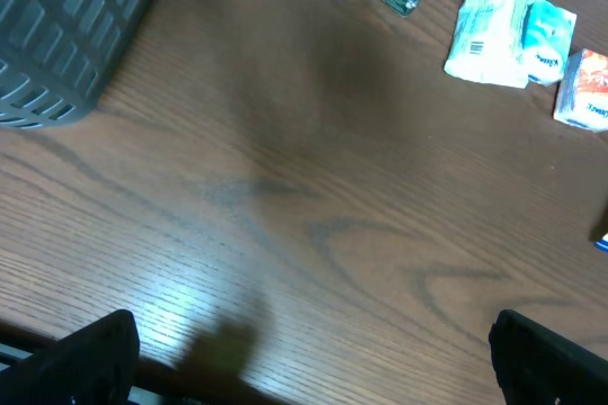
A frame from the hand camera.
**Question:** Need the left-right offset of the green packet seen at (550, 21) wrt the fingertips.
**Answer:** Something like 9.5 inches right.

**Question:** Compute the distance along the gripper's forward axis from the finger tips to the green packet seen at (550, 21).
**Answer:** 13.3 inches ahead.

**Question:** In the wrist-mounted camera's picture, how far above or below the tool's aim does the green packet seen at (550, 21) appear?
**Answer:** Go 3.0 inches up.

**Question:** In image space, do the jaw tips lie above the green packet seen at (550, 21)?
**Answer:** No.

